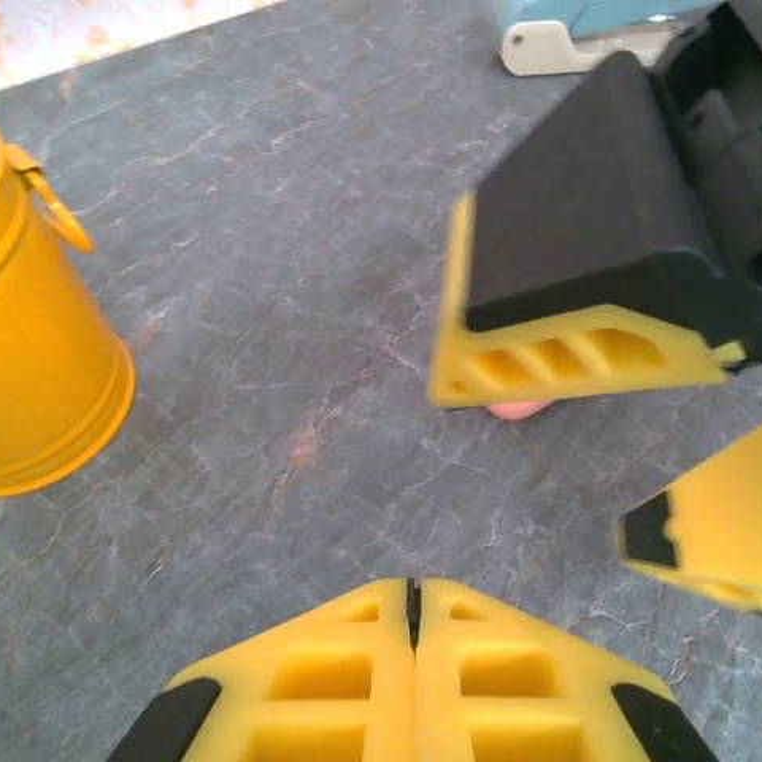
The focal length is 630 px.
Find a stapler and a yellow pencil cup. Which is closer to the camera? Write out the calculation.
Stapler: at (546, 35), depth ≈ 39.4 cm
Yellow pencil cup: at (21, 373), depth ≈ 21.0 cm
Depths: 21.0 < 39.4
Closer to the camera: yellow pencil cup
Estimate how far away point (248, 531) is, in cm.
24.1
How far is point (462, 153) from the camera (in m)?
0.371
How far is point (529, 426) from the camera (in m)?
0.268
